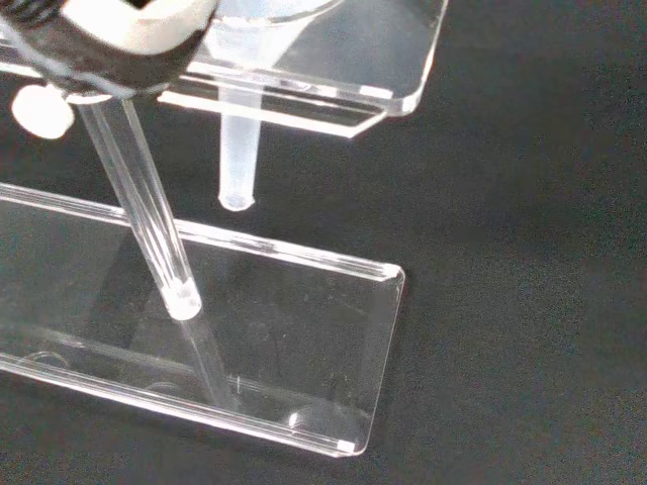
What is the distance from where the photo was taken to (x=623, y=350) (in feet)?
0.97

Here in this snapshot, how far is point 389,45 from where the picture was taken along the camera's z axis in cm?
14.1

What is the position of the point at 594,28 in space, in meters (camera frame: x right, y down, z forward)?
(0.193, -0.154, 0.448)

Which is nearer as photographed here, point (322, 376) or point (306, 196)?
point (322, 376)

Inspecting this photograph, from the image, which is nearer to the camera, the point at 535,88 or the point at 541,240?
the point at 541,240

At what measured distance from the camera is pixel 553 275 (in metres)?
0.32

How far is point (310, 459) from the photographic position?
263 mm

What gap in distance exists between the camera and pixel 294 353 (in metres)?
0.29

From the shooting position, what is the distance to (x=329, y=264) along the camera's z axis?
0.32 m

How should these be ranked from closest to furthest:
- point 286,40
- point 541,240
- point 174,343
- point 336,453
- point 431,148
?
point 286,40 → point 336,453 → point 174,343 → point 541,240 → point 431,148

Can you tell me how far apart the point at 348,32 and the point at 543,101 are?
0.29m

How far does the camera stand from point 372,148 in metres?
0.37

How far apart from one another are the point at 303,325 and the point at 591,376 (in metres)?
0.14

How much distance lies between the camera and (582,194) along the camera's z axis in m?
0.35

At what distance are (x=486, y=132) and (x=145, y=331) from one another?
0.23m

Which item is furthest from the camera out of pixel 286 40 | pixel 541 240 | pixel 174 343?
pixel 541 240

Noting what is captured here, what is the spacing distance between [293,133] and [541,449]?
0.733 feet

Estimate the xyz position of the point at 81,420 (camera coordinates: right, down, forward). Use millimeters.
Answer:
(-107, 78, 272)

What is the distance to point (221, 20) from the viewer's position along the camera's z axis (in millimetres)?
147

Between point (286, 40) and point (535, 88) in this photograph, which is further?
point (535, 88)

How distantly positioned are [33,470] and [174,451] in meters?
0.06

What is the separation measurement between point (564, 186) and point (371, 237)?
0.12m

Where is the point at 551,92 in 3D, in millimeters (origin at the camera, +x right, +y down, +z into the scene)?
(147, -99, 407)
